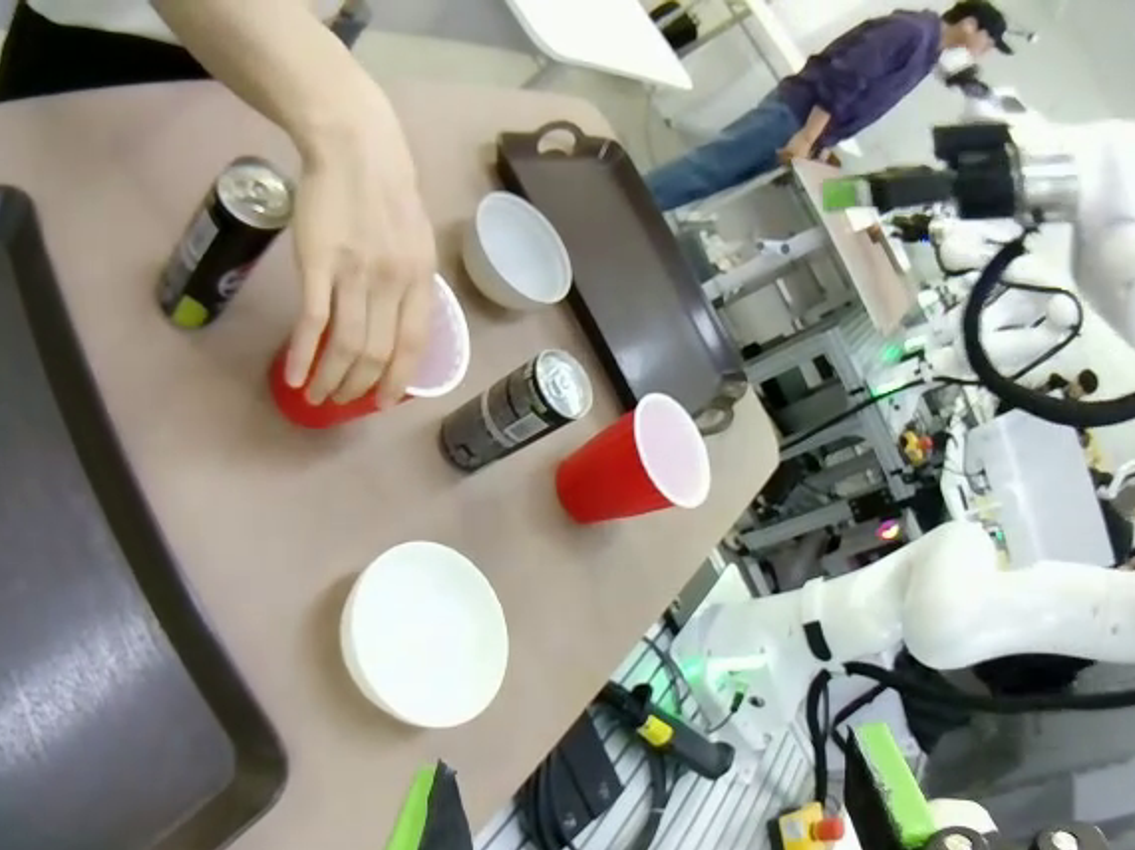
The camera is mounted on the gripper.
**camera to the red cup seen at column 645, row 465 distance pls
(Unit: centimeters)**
Somewhere near 54.1 centimeters.

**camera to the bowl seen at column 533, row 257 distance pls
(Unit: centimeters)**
Somewhere near 65.9 centimeters.

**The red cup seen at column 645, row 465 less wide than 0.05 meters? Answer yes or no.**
no

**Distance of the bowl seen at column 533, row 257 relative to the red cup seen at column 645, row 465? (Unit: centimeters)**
That's roughly 25.5 centimeters.

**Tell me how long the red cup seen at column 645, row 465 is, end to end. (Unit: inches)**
Approximately 5.0 inches.

